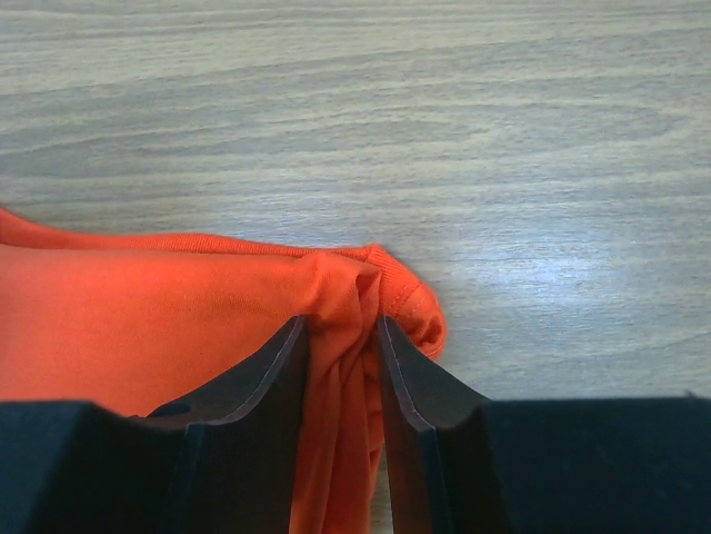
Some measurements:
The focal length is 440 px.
what is the distance from camera to the spot at (660, 309) minus the distance to the spot at (273, 453)
5.7 centimetres
How far away does the spot at (299, 300) sit from the point where this was shot?
15.3 centimetres
Which is farther away in this picture, the spot at (389, 146) or the spot at (243, 382)?
the spot at (389, 146)
Please tell me the depth of the spot at (358, 385) as seen from the camera.
15.2 centimetres
What's the distance to the spot at (269, 329) from the camera position?
15.5 centimetres
